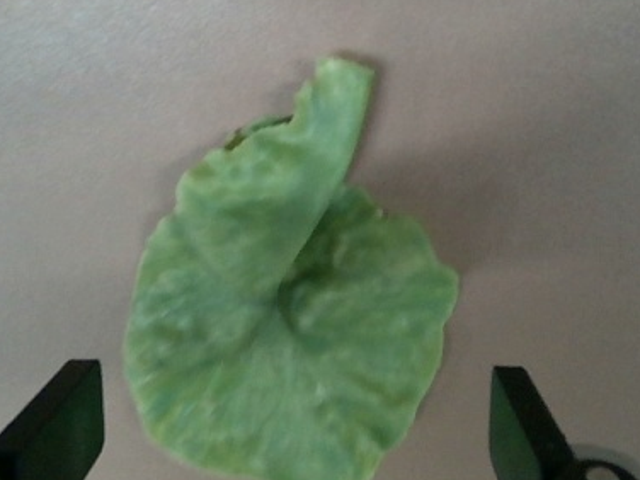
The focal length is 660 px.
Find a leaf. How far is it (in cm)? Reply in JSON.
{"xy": [293, 307], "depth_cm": 21.5}
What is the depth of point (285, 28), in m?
0.196
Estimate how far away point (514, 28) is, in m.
0.195
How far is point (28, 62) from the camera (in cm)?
20.0
